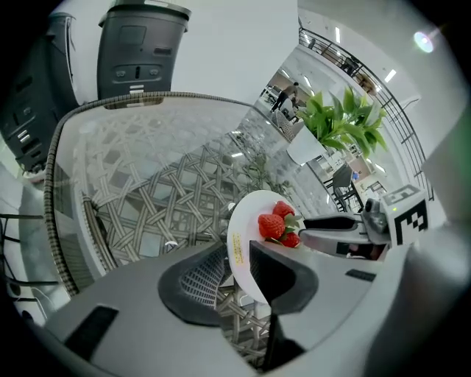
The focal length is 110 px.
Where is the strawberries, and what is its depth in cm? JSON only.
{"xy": [277, 223], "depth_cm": 12.0}
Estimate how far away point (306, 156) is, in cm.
30.4
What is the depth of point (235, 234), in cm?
10.8
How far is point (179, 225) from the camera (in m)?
0.110
